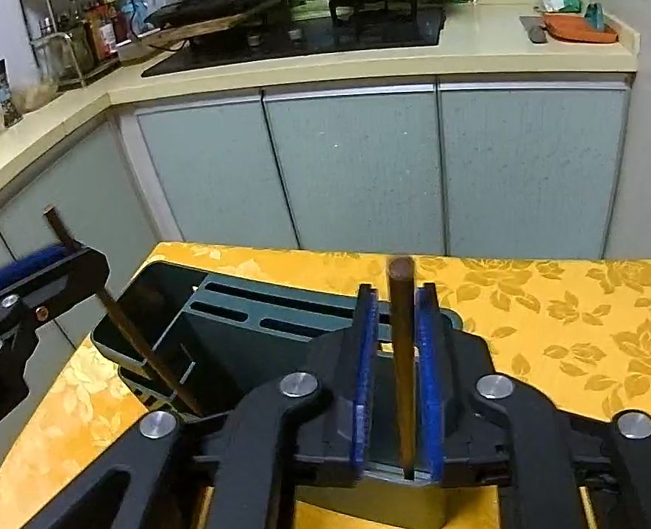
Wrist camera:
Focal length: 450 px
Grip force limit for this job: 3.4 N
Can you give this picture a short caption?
Robot gripper holding a brown stick in a kitchen
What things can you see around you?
Brown sticks, a dark green holder, a yellow floral tablecloth, cabinets, a worktop, a stove and black gripper jaws
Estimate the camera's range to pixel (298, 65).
About 83.0 cm.
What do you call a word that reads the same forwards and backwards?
A palindrome
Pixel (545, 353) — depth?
Maybe 36.3 cm.
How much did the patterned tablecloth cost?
I can't tell its price from a photo.
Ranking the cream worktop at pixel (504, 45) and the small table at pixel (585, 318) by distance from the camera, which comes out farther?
The cream worktop, I'd say.
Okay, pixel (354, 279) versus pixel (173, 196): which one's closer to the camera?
I'd say pixel (354, 279).
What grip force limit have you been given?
3.4 N
